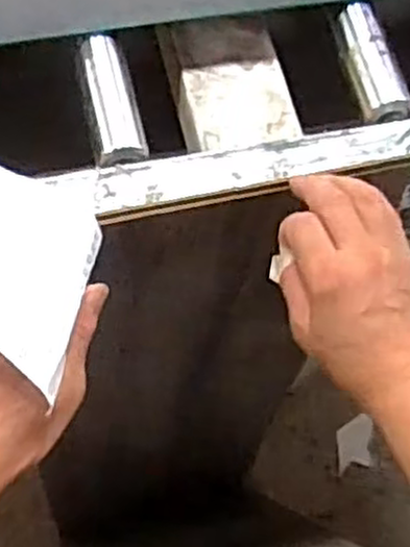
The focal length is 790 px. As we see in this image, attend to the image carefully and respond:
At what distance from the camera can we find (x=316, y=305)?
435mm

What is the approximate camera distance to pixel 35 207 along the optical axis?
44.5cm

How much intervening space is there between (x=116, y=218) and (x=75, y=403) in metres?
0.121

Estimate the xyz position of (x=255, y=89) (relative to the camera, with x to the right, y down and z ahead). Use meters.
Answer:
(0.037, -0.142, 0.611)

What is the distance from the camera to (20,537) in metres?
1.203

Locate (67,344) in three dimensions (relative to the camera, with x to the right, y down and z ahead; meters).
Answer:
(-0.071, 0.036, 0.402)

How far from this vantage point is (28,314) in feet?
1.273

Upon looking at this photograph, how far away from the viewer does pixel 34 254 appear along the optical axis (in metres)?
0.419

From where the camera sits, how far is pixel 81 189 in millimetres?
516

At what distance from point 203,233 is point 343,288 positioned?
129mm

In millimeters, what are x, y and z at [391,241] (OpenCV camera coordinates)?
(102, -18, 449)

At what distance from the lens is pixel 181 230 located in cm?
51.8

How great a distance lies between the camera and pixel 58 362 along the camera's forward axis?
392mm

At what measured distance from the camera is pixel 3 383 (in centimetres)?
38.6
